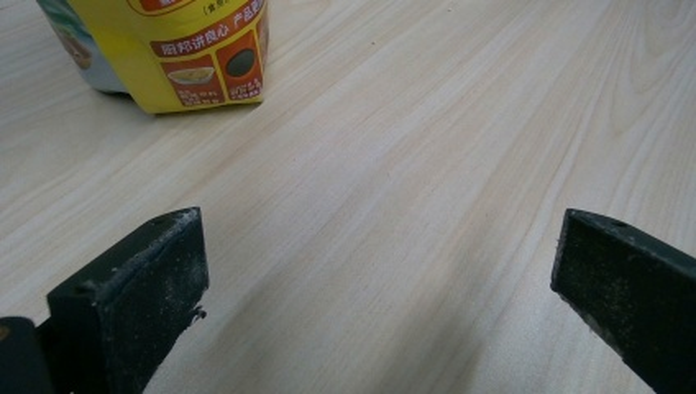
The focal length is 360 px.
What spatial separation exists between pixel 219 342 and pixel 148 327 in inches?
1.86

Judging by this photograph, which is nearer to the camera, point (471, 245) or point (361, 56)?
point (471, 245)

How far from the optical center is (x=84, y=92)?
0.509 feet

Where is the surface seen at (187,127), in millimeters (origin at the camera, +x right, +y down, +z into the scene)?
(-68, -29, 150)

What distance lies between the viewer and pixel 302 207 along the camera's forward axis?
0.13 meters

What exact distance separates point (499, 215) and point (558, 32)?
5.76 inches

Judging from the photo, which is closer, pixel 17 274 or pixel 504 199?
pixel 17 274

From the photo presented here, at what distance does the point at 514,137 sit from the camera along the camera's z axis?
163 millimetres

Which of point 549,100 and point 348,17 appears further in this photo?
point 348,17

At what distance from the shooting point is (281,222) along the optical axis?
0.426 feet

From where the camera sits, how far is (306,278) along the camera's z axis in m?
0.12

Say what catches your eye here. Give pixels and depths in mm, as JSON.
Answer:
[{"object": "yellow pouch", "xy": [176, 50], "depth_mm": 112}]

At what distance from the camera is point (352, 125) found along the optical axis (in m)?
0.16

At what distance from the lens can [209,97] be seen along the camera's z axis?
13.8 cm

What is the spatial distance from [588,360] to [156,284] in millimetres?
127

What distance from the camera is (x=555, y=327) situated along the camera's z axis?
0.12 meters

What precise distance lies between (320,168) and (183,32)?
66 millimetres

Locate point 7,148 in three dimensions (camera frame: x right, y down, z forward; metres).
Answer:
(-0.132, -0.019, 0.137)
